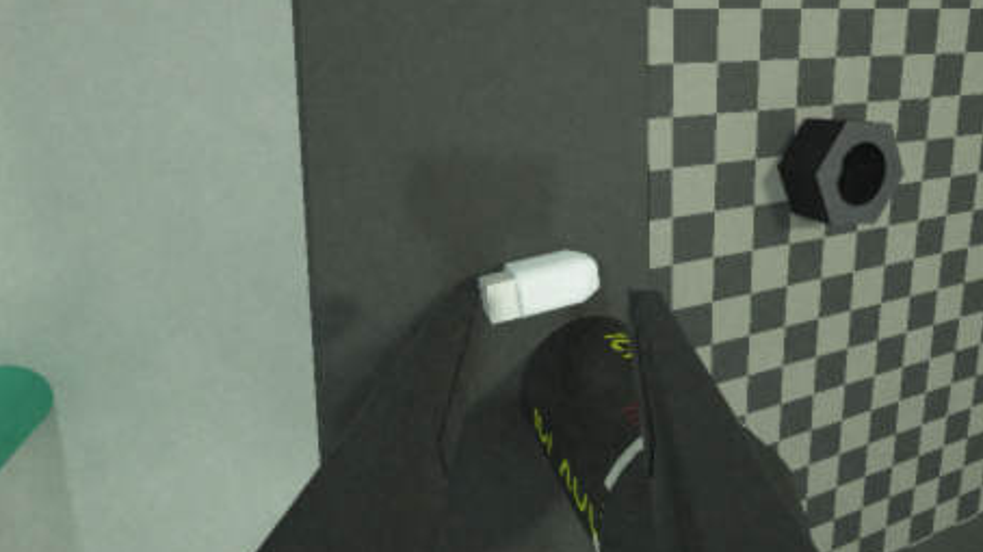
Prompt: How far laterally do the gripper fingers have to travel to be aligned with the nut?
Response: 0.118 m to the right to line up with the nut.

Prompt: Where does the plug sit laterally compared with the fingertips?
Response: Approximately 0.007 m to the left.

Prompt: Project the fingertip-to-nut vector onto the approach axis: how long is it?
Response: Estimated 0.100 m.

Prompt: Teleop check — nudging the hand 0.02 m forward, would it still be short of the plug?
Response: yes

